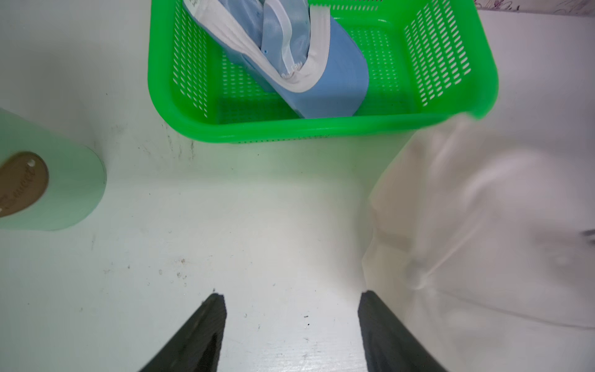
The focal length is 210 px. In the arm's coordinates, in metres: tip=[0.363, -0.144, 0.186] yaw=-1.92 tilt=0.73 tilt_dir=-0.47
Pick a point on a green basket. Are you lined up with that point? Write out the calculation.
Green basket: pixel (422, 43)
Spot straight below the gripper: (279, 263)
Offset right in the picture ≈ 0.207 m
Offset up in the picture ≈ 0.290 m
Picture right, in the arm's axes = (cos(yaw), sin(yaw)) = (cos(-1.92), sin(-1.92)) = (-0.342, -0.940)
Picture up, in the arm's axes = (-sin(yaw), cos(yaw)) = (0.940, -0.342)
Move = offset right × picture right + offset up × picture up = 0.207 × (-0.342, -0.940) + 0.290 × (0.940, -0.342) = (0.202, -0.294) m
Goal = tip + move = (0.363, -0.144) + (0.202, -0.294) = (0.565, -0.438) m
Distance to move = √(0.202² + (-0.294)²) = 0.357 m
Lined up (within 0.02 m)? 0.357 ≥ 0.02, so no
